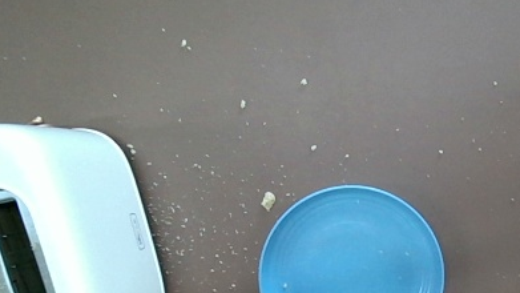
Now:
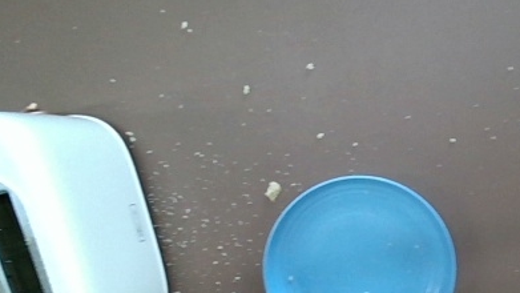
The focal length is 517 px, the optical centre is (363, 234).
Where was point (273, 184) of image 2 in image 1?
[268, 194]
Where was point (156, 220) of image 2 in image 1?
[155, 229]
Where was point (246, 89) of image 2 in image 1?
[243, 104]
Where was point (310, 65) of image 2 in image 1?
[304, 81]
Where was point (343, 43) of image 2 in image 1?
[335, 59]
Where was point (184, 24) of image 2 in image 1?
[183, 42]
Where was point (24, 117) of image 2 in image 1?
[31, 130]
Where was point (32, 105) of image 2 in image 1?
[38, 119]
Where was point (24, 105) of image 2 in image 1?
[30, 119]
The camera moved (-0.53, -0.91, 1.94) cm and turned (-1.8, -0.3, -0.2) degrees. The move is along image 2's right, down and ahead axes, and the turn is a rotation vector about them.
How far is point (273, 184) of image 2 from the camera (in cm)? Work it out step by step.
In image 1: (268, 194)
Lens distortion: small
Without the rotation = (268, 194) rotated by (1.8, 0.3, 0.2) degrees = (271, 177)
Disparity in y = 177 − 184 = -7 px, too small to triangulate
Depth ≈ 53.8 cm
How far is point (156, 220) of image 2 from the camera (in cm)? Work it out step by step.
In image 1: (155, 229)
Lens distortion: small
Without the rotation = (155, 229) rotated by (1.8, 0.3, 0.2) degrees = (158, 212)
Disparity in y = 212 − 220 = -8 px, too small to triangulate
Depth ≈ 54.3 cm
